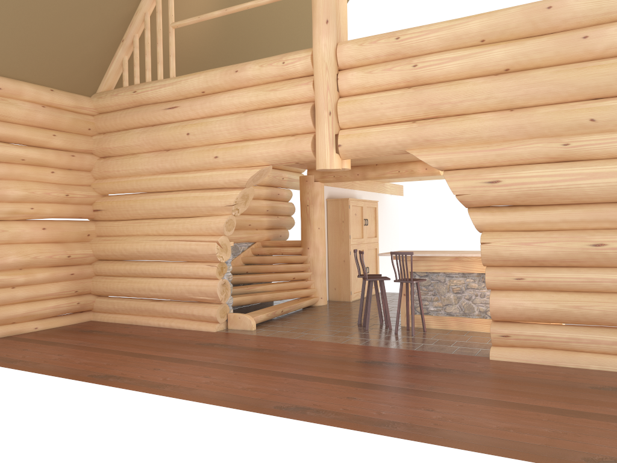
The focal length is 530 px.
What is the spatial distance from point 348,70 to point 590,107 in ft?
10.8

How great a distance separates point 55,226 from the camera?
32.5 ft

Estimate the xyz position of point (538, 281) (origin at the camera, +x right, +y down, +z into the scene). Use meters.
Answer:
(2.84, 0.62, 6.59)

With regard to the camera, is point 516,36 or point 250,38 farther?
point 250,38

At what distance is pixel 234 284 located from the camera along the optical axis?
1163 centimetres

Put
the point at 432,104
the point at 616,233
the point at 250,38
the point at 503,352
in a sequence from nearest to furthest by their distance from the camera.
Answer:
the point at 616,233 → the point at 503,352 → the point at 432,104 → the point at 250,38

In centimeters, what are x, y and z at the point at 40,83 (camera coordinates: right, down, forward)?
(-482, -266, 960)

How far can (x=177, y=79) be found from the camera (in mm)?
9485

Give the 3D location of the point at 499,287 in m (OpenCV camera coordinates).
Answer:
(2.46, 0.72, 6.86)

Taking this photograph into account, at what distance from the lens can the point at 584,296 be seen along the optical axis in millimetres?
6386

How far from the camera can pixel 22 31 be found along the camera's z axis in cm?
876

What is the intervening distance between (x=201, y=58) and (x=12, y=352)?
23.9 feet

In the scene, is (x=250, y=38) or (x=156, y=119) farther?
(x=250, y=38)

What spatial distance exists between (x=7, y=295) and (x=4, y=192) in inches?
68.5

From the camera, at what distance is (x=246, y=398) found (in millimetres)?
5432

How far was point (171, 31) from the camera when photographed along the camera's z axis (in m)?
9.72

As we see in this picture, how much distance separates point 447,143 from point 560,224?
5.78ft

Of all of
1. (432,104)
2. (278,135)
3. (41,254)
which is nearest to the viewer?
(432,104)

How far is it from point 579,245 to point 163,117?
710 cm

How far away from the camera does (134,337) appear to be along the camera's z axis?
869cm

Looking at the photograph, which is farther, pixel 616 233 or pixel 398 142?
pixel 398 142

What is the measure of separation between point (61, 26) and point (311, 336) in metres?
6.77

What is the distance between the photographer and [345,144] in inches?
309
